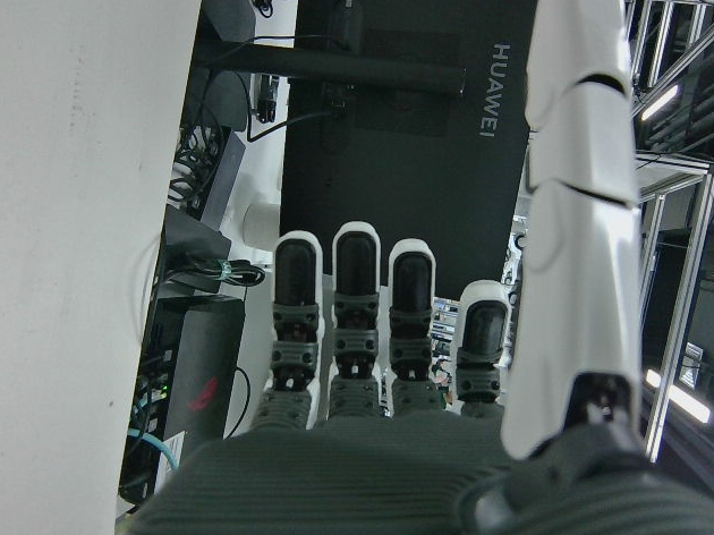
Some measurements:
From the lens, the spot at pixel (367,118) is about 0.68 metres away.
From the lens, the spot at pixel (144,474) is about 0.64 metres away.
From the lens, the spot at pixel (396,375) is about 0.21 metres away.
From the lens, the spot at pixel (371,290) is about 0.20 metres away.
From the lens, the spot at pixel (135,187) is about 0.48 metres away.
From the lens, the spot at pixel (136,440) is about 0.55 metres away.
